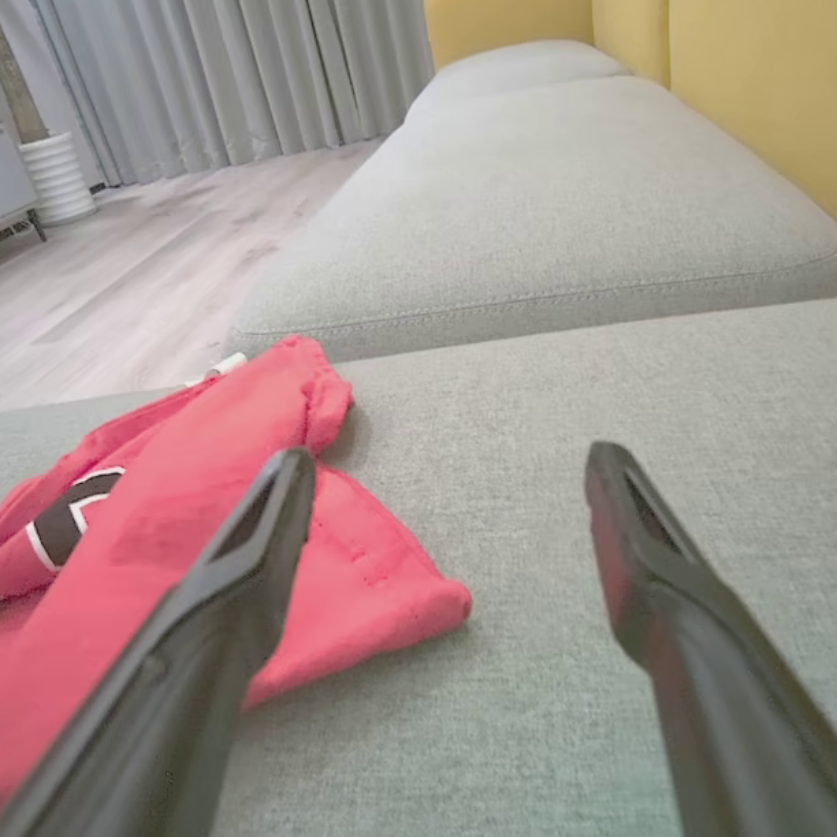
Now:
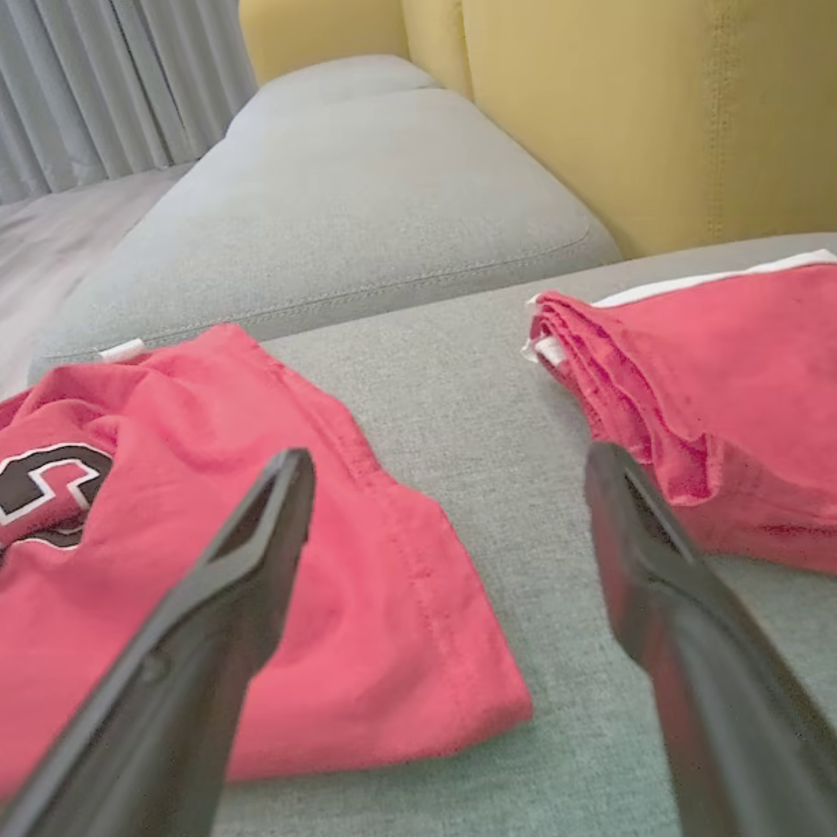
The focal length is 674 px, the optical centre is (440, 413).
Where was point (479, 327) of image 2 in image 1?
[752, 357]
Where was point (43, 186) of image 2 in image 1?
[223, 159]
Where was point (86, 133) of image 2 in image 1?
[267, 109]
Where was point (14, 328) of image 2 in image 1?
[191, 292]
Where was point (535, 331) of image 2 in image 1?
out of view
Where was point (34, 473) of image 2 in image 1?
hidden
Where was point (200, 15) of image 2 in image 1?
out of view
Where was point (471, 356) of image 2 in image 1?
[753, 393]
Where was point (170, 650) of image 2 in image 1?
on the gripper
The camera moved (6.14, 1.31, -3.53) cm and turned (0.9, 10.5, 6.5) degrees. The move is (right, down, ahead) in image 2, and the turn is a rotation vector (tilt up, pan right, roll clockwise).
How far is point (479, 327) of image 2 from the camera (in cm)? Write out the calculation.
In image 1: (752, 357)
Lens distortion: small
With the camera's turn undone = (752, 357) rotated by (-0.9, -10.5, -6.5) degrees = (605, 345)
Shift in x = 605 − 479 = 126 px
Pixels from centre = 605 − 440 = 165 px
Depth = (focal length × move right − pixels from centre × move ahead) ÷ shift = (674 × 6.14 − 165 × (-3.53)) ÷ 126 = (4138.36 − (-582.45)) ÷ 126 = 4720.81 ÷ 126 = 37.5 cm
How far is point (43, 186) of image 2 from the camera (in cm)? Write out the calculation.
In image 1: (223, 159)
Lens distortion: small
With the camera's turn undone = (223, 159) rotated by (-0.9, -10.5, -6.5) degrees = (48, 185)
Shift in x = 48 − 43 = 5 px, too small to triangulate
Estimated depth ≈ 333.8 cm
